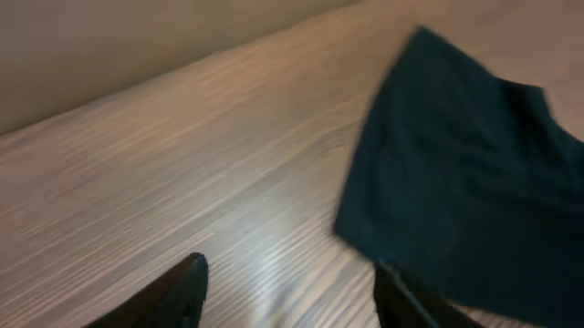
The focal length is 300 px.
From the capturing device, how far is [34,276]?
22.7 cm

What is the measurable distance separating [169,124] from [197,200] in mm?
89

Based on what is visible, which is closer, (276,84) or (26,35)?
(26,35)

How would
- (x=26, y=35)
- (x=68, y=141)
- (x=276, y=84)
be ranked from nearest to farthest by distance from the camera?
1. (x=26, y=35)
2. (x=68, y=141)
3. (x=276, y=84)

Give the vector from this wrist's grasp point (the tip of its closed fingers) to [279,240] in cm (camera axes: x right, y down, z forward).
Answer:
(-1.1, 3.5, 17.4)

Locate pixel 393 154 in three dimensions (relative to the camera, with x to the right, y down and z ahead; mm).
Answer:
(111, -11, 327)

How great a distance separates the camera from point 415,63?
0.396 metres

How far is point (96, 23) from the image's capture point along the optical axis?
24.5cm

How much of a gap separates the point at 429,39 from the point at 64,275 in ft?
1.632

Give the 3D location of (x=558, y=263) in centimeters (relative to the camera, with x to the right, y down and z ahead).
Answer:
(27.1, 10.1, 29.9)

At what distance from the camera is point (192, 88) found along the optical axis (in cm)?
32.4

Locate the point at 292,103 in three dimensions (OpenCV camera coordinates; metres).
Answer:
(-0.001, -0.070, 0.337)

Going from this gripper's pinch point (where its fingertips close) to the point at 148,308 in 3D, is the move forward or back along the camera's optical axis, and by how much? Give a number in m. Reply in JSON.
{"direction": "back", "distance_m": 0.035}

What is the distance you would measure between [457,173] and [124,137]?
353mm

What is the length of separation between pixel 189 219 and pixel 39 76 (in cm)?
17.5

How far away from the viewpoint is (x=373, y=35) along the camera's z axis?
0.409 m

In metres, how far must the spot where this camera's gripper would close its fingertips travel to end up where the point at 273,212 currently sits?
0.185

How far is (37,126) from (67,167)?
2.16 inches

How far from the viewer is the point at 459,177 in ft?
1.075

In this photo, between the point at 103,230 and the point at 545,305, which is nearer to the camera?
the point at 103,230

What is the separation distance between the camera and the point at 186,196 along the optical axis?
0.273 meters

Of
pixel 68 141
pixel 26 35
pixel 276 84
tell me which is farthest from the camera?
pixel 276 84

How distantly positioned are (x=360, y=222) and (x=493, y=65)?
33.0 cm

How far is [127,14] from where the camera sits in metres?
0.257

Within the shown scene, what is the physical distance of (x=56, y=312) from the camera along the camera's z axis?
0.721 feet

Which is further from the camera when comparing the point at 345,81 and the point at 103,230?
the point at 345,81

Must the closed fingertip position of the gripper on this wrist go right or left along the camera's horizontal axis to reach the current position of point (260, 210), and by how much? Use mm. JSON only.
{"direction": "left", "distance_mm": 29}
